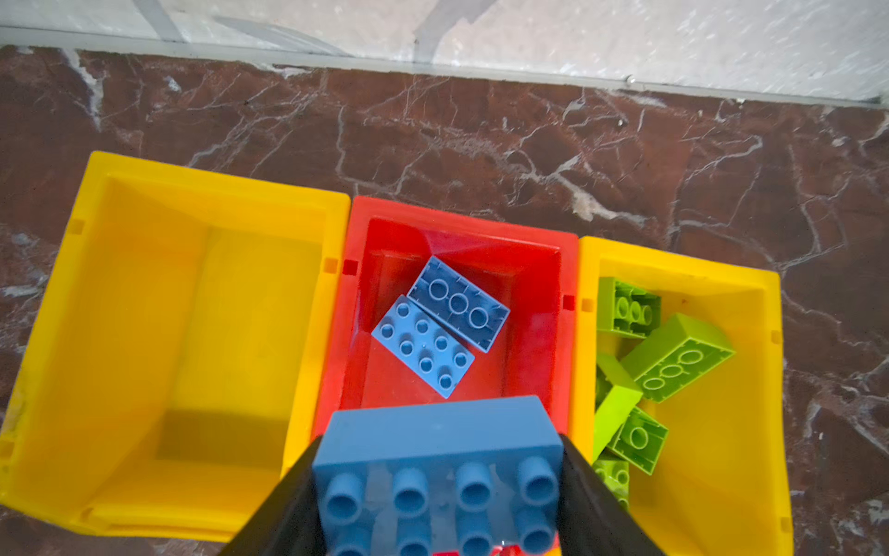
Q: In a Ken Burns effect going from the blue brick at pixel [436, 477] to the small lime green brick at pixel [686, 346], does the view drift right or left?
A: right
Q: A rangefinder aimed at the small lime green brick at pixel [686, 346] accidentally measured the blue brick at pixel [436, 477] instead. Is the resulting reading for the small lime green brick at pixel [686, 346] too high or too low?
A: too low
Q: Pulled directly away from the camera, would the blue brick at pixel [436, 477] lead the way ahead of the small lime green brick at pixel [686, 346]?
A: no
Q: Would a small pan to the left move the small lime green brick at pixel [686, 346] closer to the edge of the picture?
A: yes
